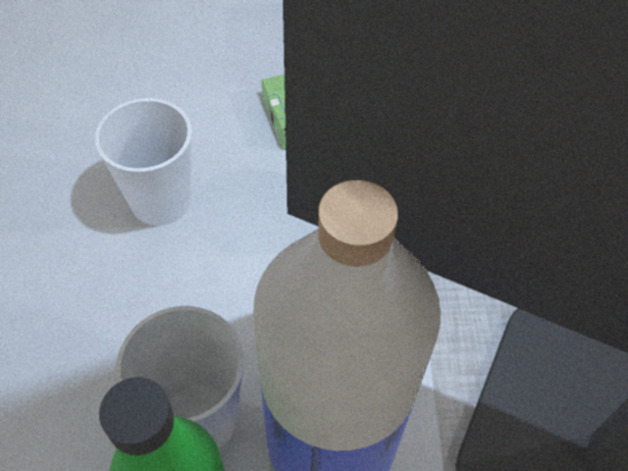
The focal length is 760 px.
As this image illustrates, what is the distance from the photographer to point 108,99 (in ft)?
2.409

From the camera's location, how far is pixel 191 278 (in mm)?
628

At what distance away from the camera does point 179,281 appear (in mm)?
627

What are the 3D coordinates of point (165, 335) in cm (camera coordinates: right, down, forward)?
(-10.0, 6.7, 51.1)

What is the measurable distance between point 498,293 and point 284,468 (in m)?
0.171

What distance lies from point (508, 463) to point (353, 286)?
30.2 cm

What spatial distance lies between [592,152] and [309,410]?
176mm

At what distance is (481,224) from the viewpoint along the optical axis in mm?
420

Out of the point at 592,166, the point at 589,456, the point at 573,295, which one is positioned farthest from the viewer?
the point at 589,456

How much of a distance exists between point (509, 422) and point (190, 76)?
445mm

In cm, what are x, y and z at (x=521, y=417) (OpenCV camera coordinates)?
(15.3, 13.4, 55.8)

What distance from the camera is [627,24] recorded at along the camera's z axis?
0.939 feet

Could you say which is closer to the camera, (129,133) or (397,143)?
(397,143)

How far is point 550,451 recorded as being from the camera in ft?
1.785

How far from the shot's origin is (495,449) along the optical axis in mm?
544

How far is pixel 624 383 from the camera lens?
57.4 cm

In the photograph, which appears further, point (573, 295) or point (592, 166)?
point (573, 295)
